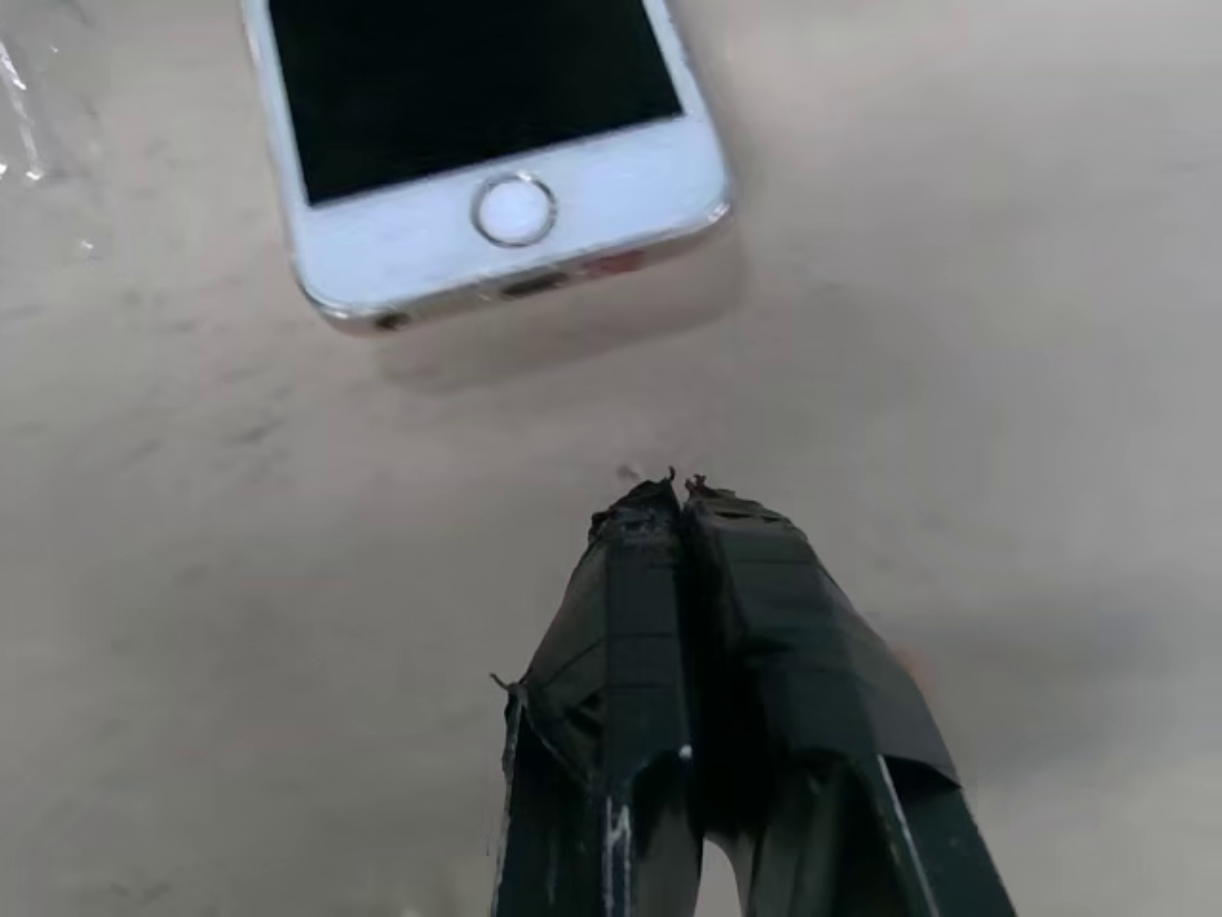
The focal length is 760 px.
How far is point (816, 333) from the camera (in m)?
0.111
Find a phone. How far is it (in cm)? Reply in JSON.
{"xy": [478, 151], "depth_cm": 10.4}
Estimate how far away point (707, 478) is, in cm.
10.7
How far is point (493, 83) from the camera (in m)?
0.107
